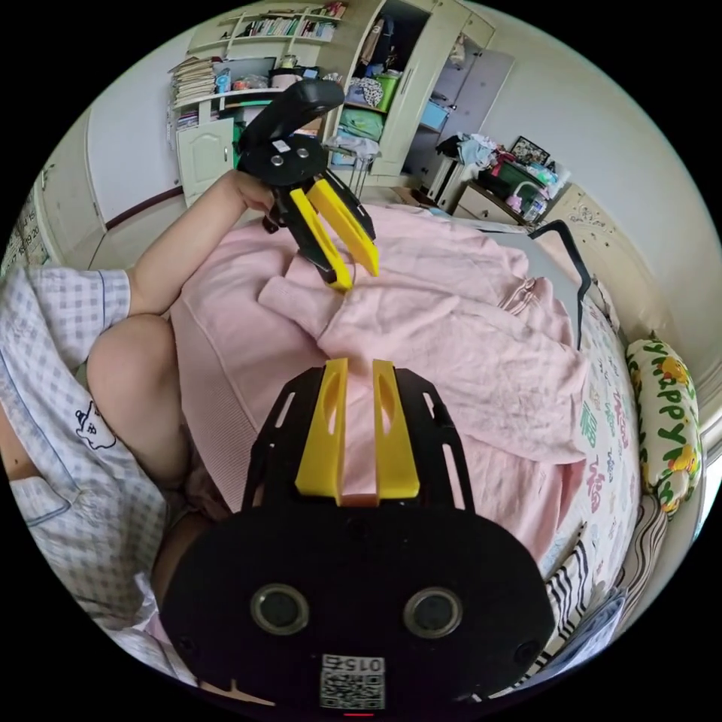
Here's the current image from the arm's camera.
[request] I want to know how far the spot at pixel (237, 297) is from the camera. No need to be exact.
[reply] Approximately 20 cm.
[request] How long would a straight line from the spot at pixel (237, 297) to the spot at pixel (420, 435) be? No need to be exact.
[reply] Approximately 22 cm.
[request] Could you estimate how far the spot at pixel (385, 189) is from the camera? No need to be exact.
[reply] Approximately 179 cm.
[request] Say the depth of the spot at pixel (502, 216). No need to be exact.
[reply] Approximately 114 cm.
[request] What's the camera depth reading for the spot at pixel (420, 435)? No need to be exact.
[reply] Approximately 7 cm.
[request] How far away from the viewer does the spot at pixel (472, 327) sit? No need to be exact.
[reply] Approximately 26 cm.
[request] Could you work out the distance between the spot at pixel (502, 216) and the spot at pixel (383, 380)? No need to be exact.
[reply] Approximately 183 cm.
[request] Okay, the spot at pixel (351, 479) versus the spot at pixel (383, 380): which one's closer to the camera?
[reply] The spot at pixel (383, 380).
